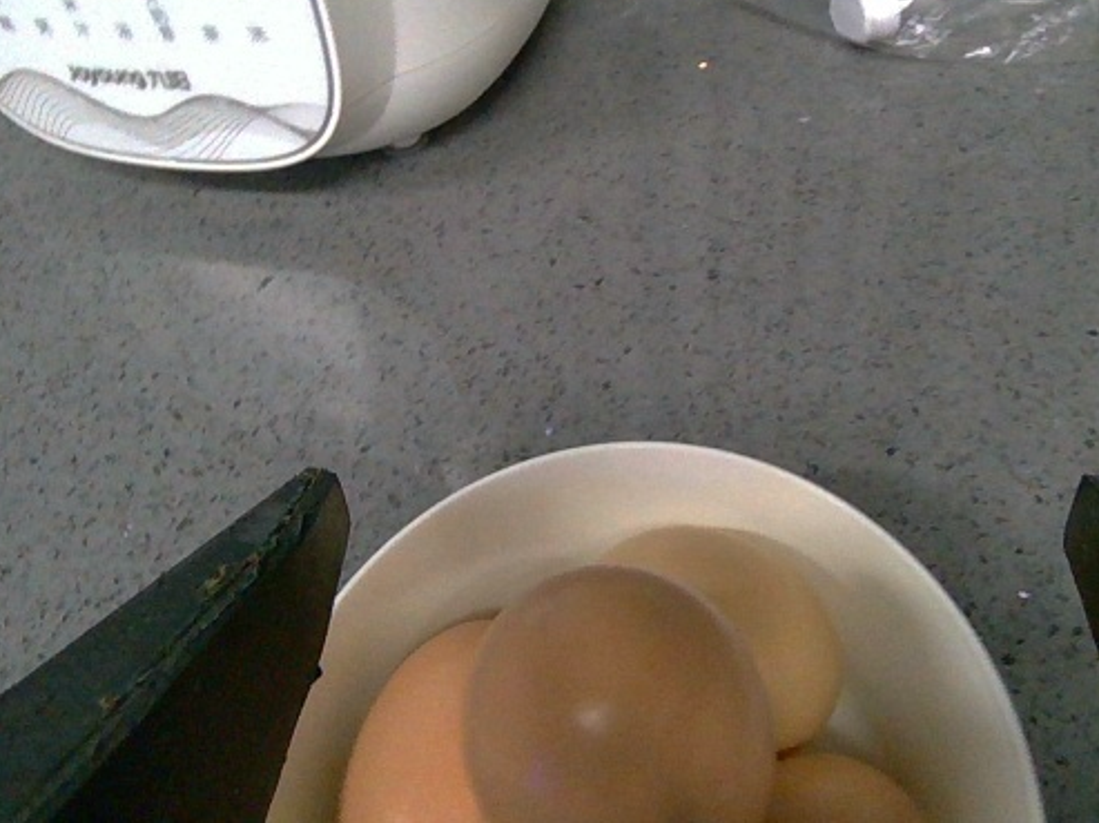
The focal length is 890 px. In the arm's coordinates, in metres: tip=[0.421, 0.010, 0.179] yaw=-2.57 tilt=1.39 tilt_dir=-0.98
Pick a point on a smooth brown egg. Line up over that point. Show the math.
Smooth brown egg: at (616, 701)
Spot straight below the gripper: (695, 588)
Offset right in the image ≈ -0.010 m
Offset up in the image ≈ -0.014 m
Image right, in the arm's axes = (cos(yaw), sin(yaw)) = (cos(-2.57), sin(-2.57)) = (-0.841, -0.541)
Image up, in the arm's axes = (-sin(yaw), cos(yaw)) = (0.541, -0.841)
Move = offset right × image right + offset up × image up = -0.010 × (-0.841, -0.541) + (-0.014) × (0.541, -0.841) = (0.001, 0.017) m
Goal = tip + move = (0.421, 0.010) + (0.001, 0.017) = (0.422, 0.027) m
Length of the move = √(0.001² + 0.017²) = 0.017 m
Lined up already (within 0.02 m)? 0.017 < 0.02, so yes
